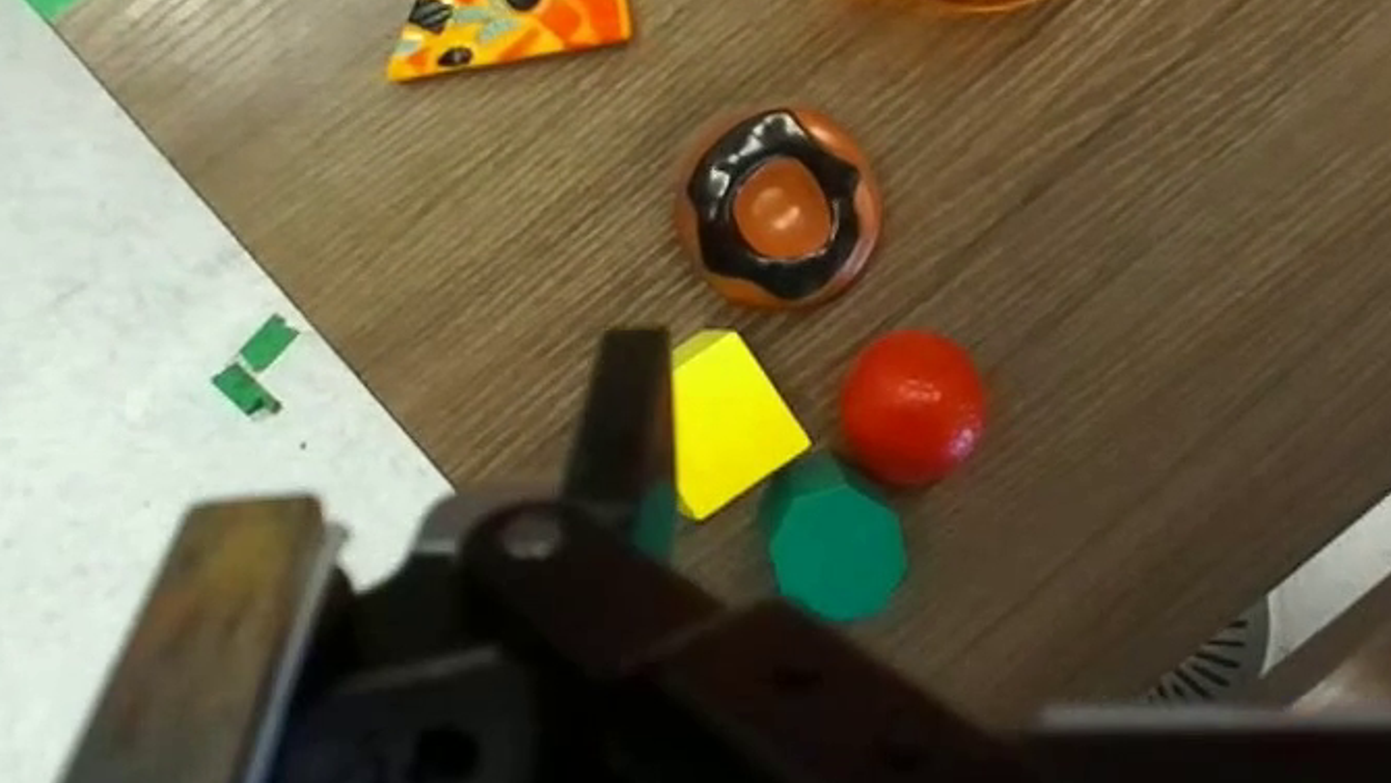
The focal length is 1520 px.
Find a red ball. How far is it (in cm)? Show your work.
Location: (908, 397)
Opposite edges: (912, 331), (912, 484)
Span in pixels = 484 - 331 = 153 px
Real span ≈ 4.4 cm
Depth = focal length × real span / span in pixels = 1520 × 4.4 / 153 = 43.7 cm
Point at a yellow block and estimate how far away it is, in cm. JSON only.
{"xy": [742, 435], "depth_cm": 43.3}
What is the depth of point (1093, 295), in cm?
46.7
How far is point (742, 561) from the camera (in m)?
0.46
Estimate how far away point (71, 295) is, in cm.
111.2
